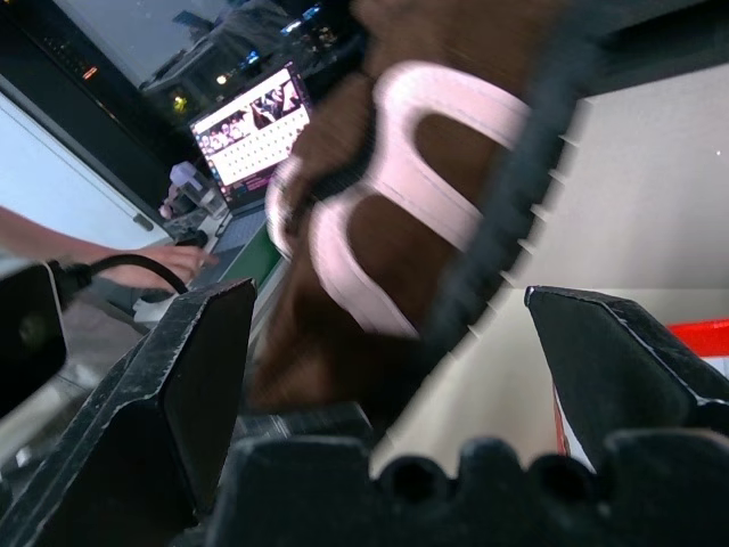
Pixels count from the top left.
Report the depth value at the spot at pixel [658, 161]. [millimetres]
338 millimetres.
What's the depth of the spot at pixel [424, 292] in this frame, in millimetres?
109 millimetres.
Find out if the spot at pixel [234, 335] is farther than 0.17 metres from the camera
No.
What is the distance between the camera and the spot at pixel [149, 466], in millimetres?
61 millimetres.
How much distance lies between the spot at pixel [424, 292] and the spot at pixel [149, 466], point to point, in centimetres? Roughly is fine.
7 centimetres.
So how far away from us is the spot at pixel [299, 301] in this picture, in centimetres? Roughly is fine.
11 centimetres.
